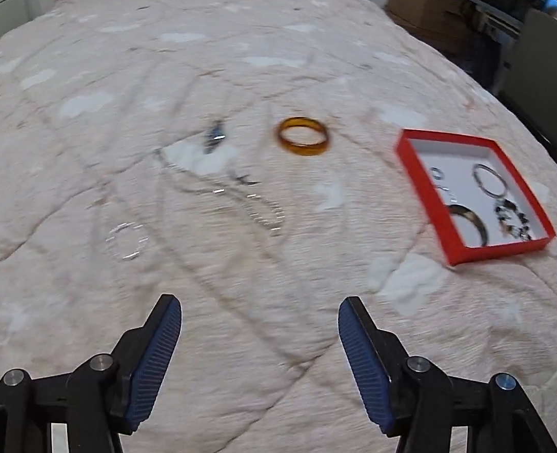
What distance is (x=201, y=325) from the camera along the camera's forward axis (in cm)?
25.8

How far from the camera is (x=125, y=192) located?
12.66 inches

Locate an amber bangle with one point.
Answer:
[302,136]

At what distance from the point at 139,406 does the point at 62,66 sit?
782 millimetres

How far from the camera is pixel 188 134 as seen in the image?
15.70 inches

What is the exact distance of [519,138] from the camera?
513 millimetres

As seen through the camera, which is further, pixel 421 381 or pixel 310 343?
pixel 310 343

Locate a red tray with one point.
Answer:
(417, 172)

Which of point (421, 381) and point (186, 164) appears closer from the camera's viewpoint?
point (421, 381)

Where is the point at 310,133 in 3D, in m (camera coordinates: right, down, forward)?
(0.046, -0.130, 0.427)

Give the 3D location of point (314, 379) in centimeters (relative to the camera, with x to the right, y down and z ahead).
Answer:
(3.1, 12.8, 24.0)

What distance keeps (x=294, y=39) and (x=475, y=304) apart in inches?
28.60

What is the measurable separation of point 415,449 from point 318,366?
21.2cm

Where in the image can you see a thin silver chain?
(253, 207)

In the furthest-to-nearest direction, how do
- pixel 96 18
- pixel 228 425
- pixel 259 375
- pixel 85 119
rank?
pixel 96 18
pixel 85 119
pixel 259 375
pixel 228 425

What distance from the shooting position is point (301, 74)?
0.56 meters

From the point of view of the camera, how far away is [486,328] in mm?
264

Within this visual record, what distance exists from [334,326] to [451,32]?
198.6 cm

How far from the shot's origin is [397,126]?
475 millimetres

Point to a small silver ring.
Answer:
(126, 241)

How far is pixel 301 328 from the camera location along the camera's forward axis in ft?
0.87
